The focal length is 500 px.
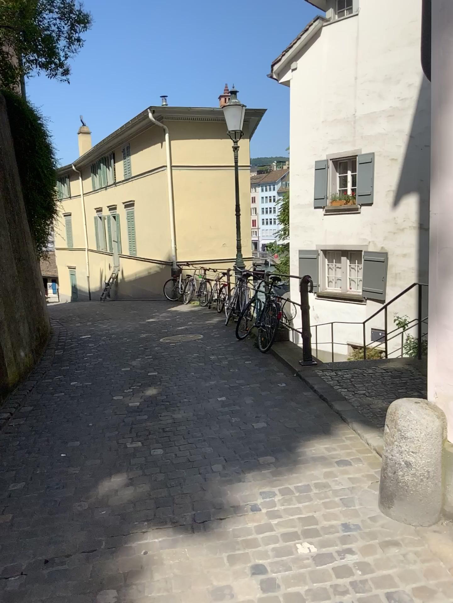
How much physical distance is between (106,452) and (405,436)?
6.80 feet

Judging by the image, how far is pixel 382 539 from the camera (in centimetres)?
227

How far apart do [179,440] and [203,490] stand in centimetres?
80

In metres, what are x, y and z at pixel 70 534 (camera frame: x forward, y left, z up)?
(2.50, 0.78, -1.17)

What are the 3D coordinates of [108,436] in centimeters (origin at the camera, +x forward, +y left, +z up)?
(381, 90, -103)

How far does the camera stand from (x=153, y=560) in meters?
2.24

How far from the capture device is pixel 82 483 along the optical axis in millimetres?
3053

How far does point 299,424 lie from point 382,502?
127 centimetres

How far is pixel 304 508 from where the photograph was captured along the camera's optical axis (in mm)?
2551

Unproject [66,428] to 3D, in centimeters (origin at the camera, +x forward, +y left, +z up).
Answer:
(405, 130, -104)

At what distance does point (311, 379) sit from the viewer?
4.84 metres

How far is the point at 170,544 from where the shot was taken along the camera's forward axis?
235cm

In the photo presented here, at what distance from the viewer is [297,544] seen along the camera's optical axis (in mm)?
2270

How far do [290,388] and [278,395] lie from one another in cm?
23

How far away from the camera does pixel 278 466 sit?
3.05 meters

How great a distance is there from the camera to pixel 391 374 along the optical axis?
4.55 m
